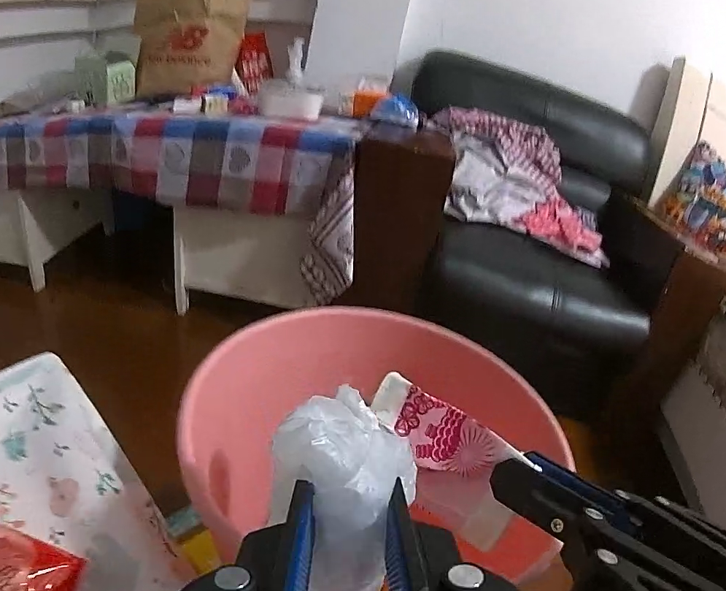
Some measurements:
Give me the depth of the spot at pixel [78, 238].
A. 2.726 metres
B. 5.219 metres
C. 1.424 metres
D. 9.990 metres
C.
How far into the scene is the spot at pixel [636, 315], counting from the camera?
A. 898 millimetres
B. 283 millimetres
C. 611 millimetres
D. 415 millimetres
A.
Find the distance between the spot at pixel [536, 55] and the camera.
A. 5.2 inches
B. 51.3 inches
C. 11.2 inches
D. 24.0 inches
B.
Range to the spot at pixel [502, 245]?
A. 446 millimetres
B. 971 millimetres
B.
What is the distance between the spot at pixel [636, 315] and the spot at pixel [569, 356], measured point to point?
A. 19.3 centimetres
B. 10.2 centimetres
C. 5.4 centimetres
A.
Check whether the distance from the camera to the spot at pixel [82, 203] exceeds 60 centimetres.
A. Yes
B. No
A.
